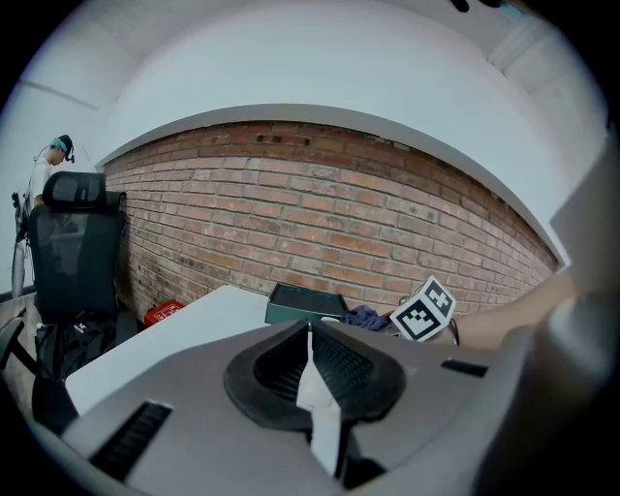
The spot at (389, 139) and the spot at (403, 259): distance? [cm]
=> ~48 cm
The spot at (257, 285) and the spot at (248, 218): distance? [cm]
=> ~27 cm
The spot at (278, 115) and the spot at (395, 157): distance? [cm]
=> ~47 cm
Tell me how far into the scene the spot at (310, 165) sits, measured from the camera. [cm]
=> ~50 cm
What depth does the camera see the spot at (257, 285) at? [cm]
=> ~57 cm
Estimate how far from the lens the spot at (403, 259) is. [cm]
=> ~51 cm
